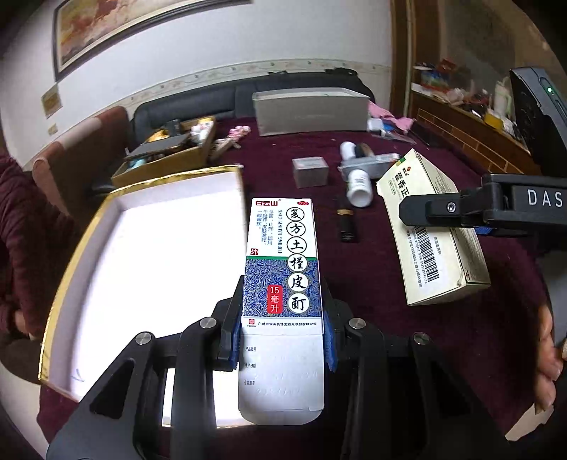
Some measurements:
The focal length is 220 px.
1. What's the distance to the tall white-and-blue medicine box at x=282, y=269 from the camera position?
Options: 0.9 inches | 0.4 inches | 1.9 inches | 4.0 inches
4.0 inches
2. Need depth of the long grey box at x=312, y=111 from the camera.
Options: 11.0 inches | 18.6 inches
18.6 inches
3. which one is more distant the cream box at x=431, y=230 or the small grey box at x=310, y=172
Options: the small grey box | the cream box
the small grey box
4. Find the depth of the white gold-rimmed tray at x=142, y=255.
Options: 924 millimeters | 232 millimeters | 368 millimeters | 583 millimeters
232 millimeters
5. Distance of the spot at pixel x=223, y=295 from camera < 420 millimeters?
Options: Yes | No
Yes
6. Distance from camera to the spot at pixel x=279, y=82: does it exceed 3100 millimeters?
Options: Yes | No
No
